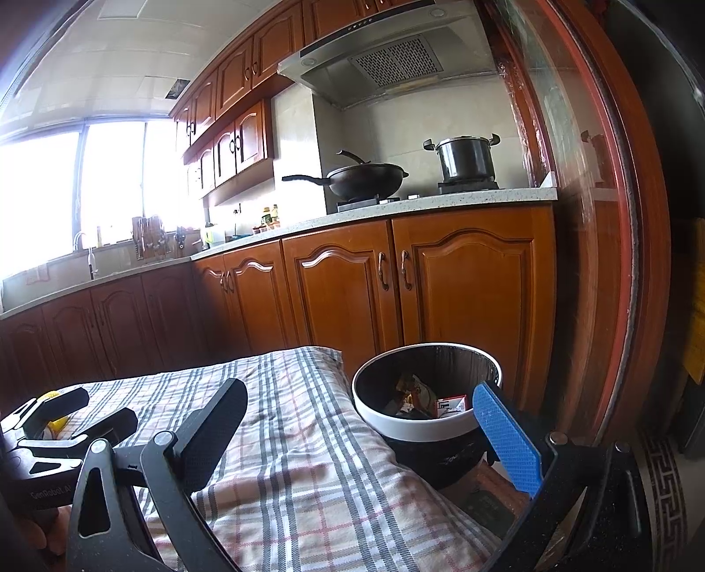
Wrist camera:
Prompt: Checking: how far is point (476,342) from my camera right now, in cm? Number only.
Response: 71.2

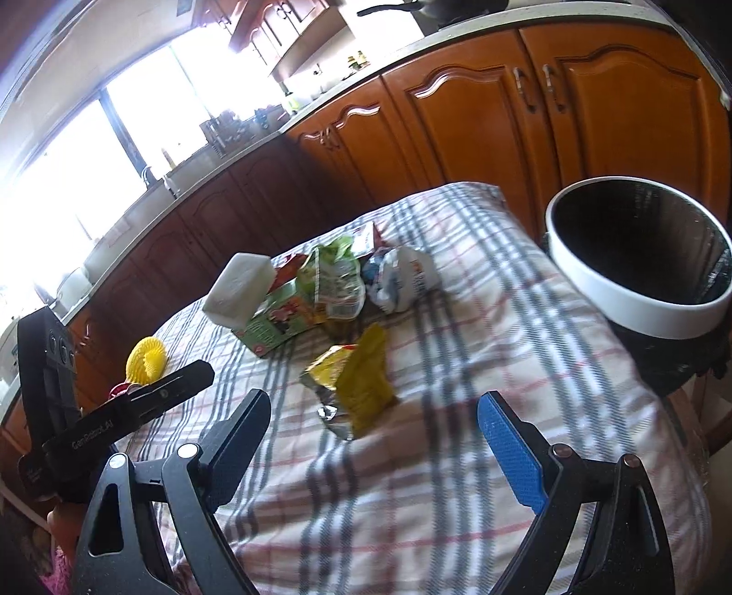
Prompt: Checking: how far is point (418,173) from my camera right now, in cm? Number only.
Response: 87.4

